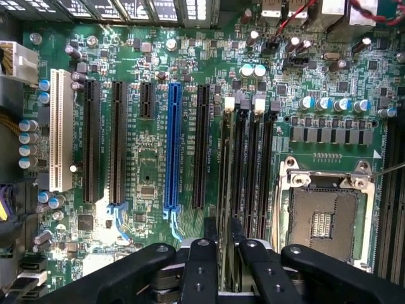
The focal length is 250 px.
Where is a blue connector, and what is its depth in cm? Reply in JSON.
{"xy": [172, 146], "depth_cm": 17.9}
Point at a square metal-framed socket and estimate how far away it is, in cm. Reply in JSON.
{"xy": [325, 216], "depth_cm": 18.8}
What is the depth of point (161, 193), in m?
0.188
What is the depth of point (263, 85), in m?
0.182
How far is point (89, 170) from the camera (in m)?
0.178
